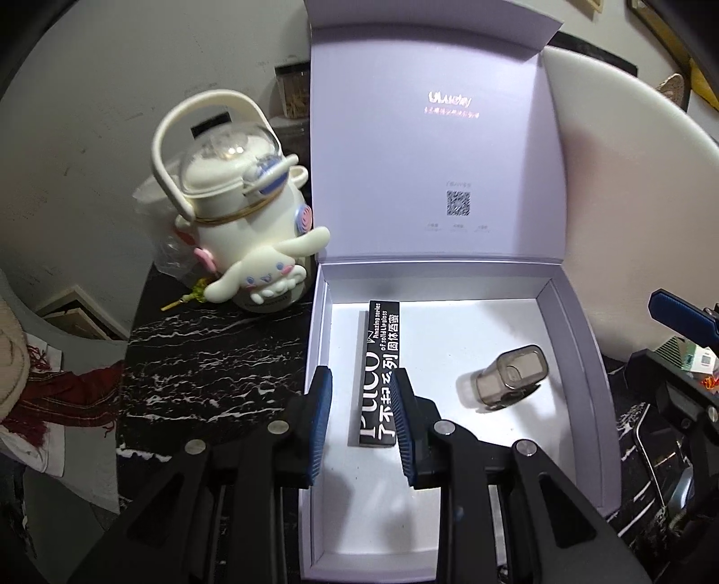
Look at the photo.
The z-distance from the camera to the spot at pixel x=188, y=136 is 0.301 m.
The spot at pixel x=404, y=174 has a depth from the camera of 0.188 m.
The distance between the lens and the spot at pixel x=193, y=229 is 0.170 m.
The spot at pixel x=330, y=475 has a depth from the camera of 0.174 m.
